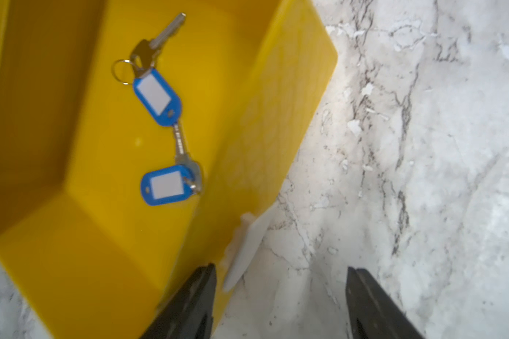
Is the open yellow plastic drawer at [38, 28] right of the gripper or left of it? left
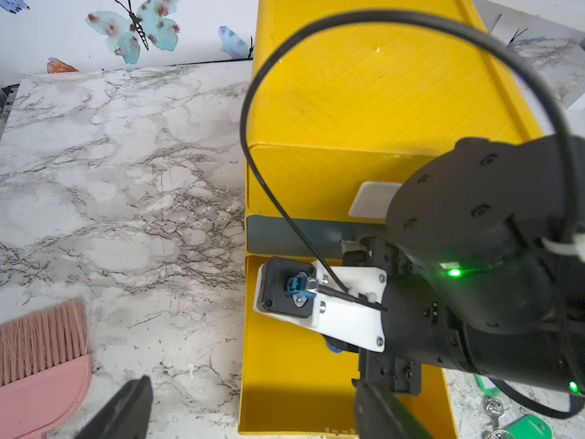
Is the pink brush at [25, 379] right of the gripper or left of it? left
